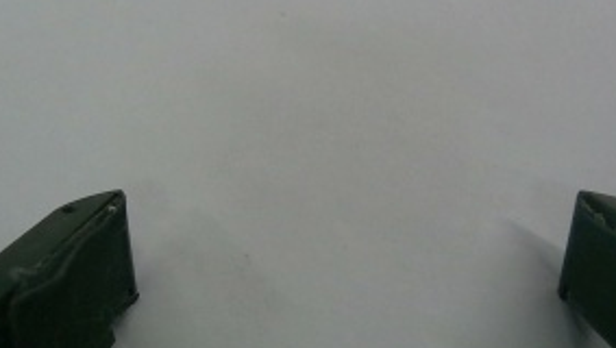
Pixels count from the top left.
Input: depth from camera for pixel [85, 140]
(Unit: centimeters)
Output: 11.7 cm
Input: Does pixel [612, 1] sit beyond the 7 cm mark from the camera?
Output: yep
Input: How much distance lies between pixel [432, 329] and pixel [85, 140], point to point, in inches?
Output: 3.6 in
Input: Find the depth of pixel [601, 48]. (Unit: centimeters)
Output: 13.4 cm
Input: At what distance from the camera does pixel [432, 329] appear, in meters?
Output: 0.097 m
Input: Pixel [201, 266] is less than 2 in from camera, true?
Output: nope
